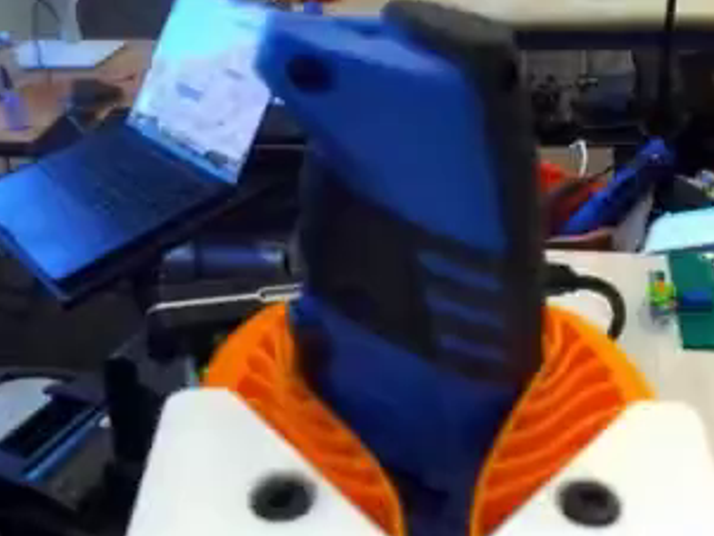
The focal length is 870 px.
1. What's the depth to the surface at (x=551, y=10)? A rough figure will do.
2.1 meters.
2. What's the depth to the surface at (x=696, y=209)? A rough figure will do.
1.1 meters.
3. What's the depth to the surface at (x=67, y=283)? A rough figure will do.
0.9 meters.
4. What's the depth to the surface at (x=55, y=50)? A rough figure will do.
2.0 meters.
5. What's the depth to the surface at (x=698, y=67)? A rough figure will do.
2.5 meters.
6. What's the depth to the surface at (x=183, y=143)? A rough figure will do.
1.1 meters.
